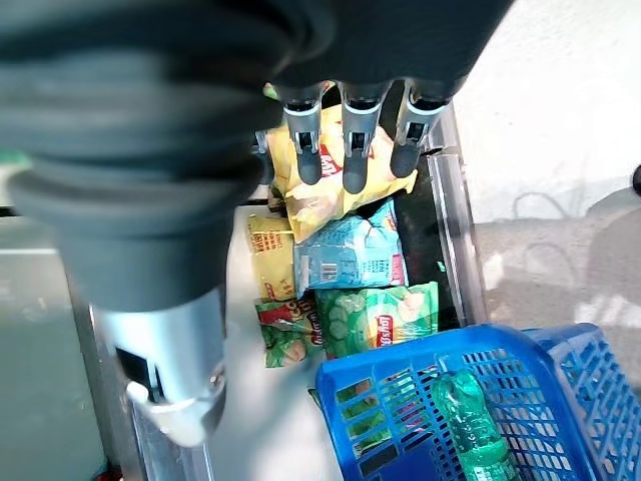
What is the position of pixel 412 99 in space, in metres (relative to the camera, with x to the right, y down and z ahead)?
(0.041, -0.061, 0.123)

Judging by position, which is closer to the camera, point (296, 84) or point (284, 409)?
point (296, 84)

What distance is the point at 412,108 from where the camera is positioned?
130 millimetres

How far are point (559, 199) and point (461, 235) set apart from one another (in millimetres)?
159

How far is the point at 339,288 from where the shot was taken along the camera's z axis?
0.577 m

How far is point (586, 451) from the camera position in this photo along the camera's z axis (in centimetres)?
21.6

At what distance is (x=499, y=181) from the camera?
0.568 meters

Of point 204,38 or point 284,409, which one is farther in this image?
point 284,409

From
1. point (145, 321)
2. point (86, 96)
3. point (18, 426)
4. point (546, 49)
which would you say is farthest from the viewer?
point (546, 49)

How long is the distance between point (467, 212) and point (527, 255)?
0.125 m

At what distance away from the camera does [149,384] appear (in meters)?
0.074

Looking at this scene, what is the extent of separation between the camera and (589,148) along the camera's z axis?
49.6cm

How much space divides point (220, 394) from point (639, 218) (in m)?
0.656

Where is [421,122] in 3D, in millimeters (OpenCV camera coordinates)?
(50, -58, 137)

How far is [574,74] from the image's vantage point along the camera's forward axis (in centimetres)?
49.7

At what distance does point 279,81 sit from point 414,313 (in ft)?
1.783

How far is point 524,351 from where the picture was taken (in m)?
0.235
